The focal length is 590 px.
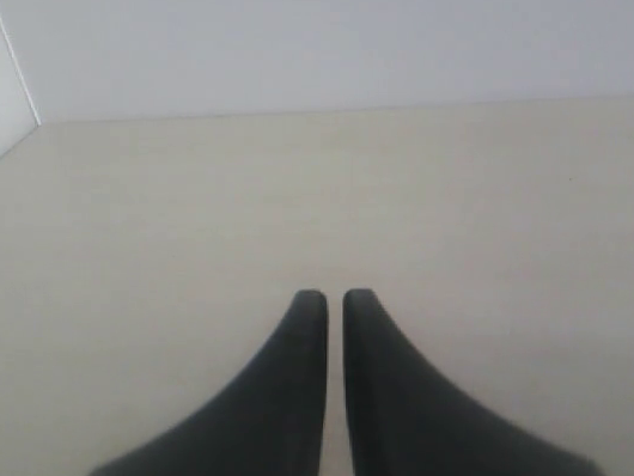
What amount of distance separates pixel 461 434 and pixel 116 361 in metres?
0.356

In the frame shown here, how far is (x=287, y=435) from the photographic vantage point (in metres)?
0.066

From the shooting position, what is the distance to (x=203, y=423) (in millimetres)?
70

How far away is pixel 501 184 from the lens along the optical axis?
518 millimetres

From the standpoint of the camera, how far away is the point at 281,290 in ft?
1.410

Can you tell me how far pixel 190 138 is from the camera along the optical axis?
2.214ft

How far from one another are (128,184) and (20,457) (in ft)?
1.009

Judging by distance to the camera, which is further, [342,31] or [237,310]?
[342,31]

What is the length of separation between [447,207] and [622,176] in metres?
0.160

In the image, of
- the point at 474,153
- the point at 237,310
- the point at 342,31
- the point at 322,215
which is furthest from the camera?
the point at 342,31

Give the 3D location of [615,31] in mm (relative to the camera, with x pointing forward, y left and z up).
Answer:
(602, -315, 217)

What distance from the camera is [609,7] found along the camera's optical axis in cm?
58.6

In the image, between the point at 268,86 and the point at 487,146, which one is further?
the point at 268,86

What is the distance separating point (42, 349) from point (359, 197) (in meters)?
0.272

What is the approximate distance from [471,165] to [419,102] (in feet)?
0.520

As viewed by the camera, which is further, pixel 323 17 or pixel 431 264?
pixel 323 17

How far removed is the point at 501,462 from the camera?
0.062 m

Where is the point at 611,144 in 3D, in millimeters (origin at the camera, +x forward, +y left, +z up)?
(558, -285, 91)

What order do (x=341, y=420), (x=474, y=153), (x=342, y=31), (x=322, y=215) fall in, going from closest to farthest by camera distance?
(x=341, y=420), (x=322, y=215), (x=474, y=153), (x=342, y=31)

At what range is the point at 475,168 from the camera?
1.794ft

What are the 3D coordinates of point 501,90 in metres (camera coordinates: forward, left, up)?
(0.660, -0.212, 0.169)

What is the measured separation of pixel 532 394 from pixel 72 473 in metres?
0.253

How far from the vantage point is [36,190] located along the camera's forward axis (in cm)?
60.6
